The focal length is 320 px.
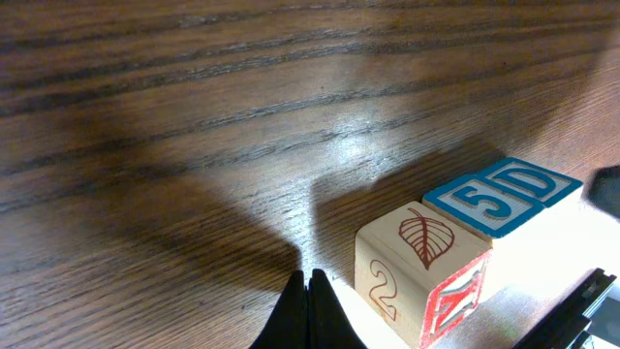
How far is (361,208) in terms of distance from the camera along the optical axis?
99 millimetres

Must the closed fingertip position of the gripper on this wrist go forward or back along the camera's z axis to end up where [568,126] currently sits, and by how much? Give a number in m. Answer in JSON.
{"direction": "forward", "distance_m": 0.067}

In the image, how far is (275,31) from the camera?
0.209 ft

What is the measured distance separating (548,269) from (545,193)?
21.0 cm

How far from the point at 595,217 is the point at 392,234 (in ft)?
0.957

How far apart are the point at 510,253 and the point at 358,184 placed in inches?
2.20

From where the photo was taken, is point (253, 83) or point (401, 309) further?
point (401, 309)

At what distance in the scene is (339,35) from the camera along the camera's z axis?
72 mm

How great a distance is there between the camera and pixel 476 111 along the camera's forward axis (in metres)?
0.112

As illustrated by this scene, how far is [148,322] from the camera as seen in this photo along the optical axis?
0.246ft

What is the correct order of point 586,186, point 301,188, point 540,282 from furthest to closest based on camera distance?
point 540,282 → point 586,186 → point 301,188

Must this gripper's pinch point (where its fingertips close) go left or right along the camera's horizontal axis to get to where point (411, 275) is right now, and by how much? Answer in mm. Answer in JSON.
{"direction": "right", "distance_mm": 28}

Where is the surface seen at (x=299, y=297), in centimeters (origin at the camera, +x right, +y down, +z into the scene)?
(-0.3, 3.0, 7.7)

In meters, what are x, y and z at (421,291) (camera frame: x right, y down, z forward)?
(0.029, 0.030, 0.082)

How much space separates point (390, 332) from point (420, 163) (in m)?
0.087

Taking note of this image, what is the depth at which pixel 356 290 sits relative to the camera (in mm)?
111

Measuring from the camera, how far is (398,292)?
9.1 cm

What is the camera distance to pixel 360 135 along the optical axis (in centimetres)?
8.7

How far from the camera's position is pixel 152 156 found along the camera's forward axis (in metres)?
0.061

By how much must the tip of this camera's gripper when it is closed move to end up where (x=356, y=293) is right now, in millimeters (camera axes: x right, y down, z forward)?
(17, 10, 20)

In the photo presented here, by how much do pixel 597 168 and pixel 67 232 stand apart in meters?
0.294

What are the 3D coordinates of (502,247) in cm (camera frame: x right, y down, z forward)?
(5.8, 2.2, 9.6)

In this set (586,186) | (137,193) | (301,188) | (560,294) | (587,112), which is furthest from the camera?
(560,294)

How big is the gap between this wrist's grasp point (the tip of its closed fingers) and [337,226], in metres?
0.020

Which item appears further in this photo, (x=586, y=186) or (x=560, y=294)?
(x=560, y=294)

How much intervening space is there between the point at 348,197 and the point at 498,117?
0.243ft

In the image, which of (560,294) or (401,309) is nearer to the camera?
(401,309)
